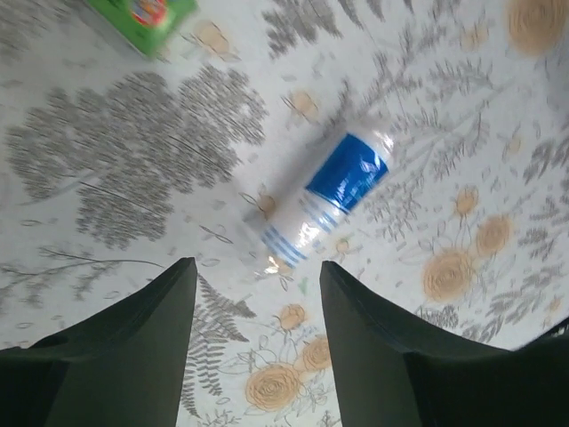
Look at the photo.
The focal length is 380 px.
### Say the depth of the point at (121,100). [cm]
18.8 cm

### Camera distance of the point at (374,123)? [cm]
22.8 cm

### The point at (145,94) — depth? [cm]
19.0 cm

### what depth is the point at (413,132) at
[cm]
23.6 cm

### Which one's further back, the point at (123,115) or the point at (309,175)?
the point at (309,175)

### Is the point at (320,159) more than 40 cm from where the picture was taken?
no

